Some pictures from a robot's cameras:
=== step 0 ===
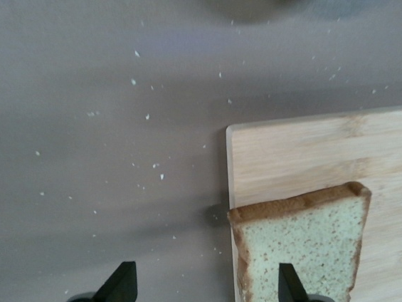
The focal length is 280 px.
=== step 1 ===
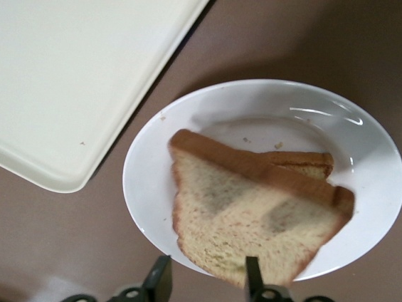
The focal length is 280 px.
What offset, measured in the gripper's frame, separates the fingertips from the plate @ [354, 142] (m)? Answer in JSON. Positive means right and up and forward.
{"right_m": 0.098, "up_m": 0.077, "forward_m": 0.032}
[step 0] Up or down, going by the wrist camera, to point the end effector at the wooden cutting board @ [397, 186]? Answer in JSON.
{"result": "up"}
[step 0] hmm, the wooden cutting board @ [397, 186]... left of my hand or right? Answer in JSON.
{"result": "right"}
